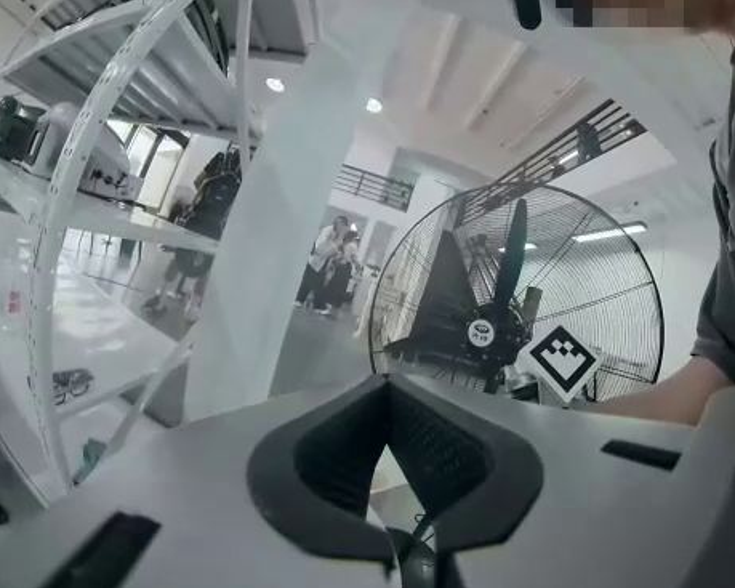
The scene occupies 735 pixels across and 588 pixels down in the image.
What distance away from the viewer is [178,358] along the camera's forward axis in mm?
684

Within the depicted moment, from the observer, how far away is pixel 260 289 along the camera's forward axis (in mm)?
661

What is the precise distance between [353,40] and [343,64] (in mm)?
134

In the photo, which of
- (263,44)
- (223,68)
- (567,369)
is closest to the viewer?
(567,369)

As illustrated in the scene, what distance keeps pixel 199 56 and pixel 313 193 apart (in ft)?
1.553

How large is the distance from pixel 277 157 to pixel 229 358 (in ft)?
1.997

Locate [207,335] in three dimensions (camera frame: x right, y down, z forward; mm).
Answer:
(-476, 137, 666)

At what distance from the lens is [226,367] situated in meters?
0.677

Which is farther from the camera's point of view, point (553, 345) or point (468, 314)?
point (468, 314)

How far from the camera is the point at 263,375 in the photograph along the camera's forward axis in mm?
795

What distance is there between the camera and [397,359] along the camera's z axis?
0.754 m

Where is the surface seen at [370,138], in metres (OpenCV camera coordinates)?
(0.036, -3.444, 4.680)

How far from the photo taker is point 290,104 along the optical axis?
1.973 feet

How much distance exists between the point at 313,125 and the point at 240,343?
684mm

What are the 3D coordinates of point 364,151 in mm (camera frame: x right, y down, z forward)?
(-103, -3125, 4732)

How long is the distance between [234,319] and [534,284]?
80.2cm

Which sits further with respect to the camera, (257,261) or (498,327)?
(257,261)

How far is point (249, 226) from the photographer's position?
640 millimetres

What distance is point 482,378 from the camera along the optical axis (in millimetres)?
588

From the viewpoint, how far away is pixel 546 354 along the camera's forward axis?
19.0cm

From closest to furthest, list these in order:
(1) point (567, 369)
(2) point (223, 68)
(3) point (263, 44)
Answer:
(1) point (567, 369), (2) point (223, 68), (3) point (263, 44)

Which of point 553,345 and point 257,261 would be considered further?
point 257,261

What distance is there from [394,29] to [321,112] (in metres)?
0.554
